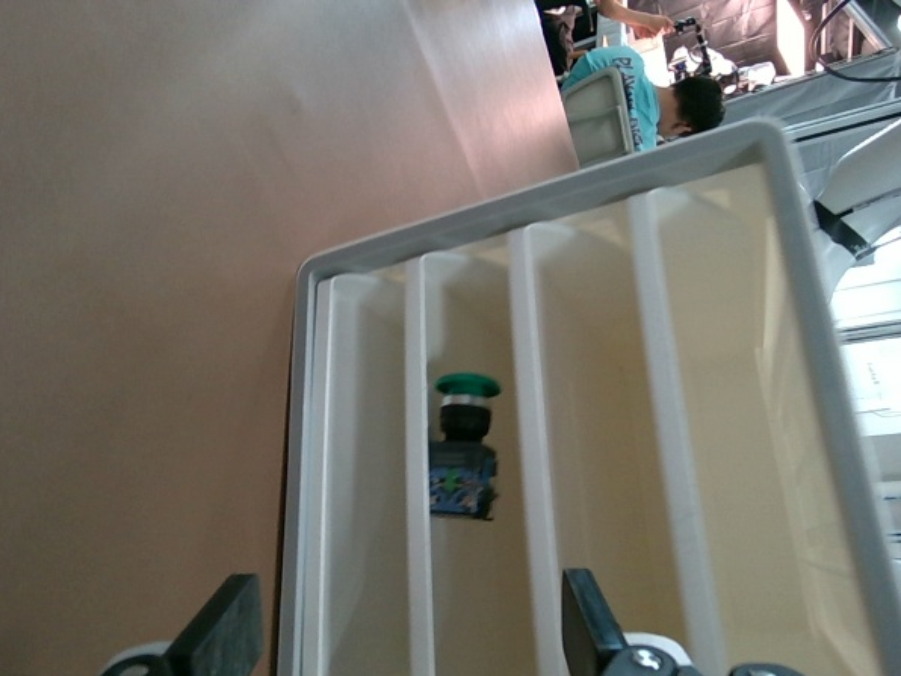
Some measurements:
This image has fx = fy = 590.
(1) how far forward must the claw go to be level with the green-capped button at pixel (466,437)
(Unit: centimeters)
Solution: Approx. 16.8cm.
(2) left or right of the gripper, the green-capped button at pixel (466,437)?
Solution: Right, as far as I can tell.
